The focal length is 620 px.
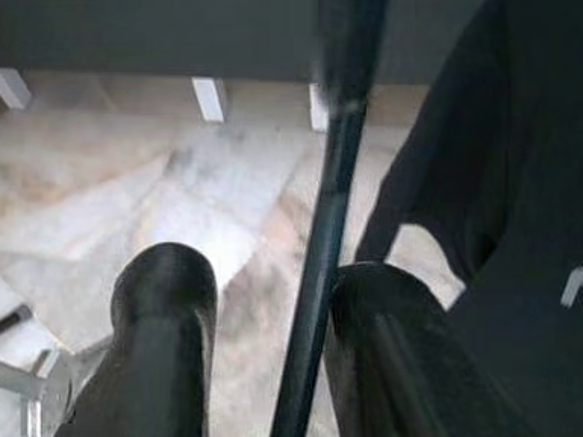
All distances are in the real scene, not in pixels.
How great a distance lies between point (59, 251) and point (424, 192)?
80.8cm

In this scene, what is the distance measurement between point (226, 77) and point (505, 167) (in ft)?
2.066

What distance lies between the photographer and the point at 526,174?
0.278 m

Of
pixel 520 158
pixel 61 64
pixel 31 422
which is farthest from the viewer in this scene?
pixel 61 64

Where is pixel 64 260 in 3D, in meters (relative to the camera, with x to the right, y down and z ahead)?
(-0.378, 0.071, 0.990)

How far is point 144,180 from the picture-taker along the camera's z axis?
1068 millimetres

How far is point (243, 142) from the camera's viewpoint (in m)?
1.093

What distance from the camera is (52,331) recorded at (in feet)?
3.013

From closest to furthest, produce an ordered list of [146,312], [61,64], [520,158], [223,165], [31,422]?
[146,312] → [520,158] → [31,422] → [61,64] → [223,165]

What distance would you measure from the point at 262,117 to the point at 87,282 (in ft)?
1.402

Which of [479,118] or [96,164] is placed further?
[96,164]

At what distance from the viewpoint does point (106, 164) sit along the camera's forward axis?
1.097 m

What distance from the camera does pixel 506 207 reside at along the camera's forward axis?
30.6cm

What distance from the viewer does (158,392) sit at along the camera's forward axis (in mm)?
63

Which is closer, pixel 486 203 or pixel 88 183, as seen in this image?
pixel 486 203

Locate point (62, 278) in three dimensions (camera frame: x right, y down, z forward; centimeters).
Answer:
(-37.4, 9.9, 96.9)

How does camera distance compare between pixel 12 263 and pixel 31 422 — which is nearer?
pixel 31 422

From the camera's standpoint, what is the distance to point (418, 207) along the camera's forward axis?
0.354 metres

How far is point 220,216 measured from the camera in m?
1.012

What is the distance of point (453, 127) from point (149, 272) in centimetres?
22.9

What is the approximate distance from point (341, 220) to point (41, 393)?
1.696 ft

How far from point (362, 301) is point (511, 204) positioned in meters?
0.234

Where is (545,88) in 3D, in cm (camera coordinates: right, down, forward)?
(9.2, -4.7, 23.8)
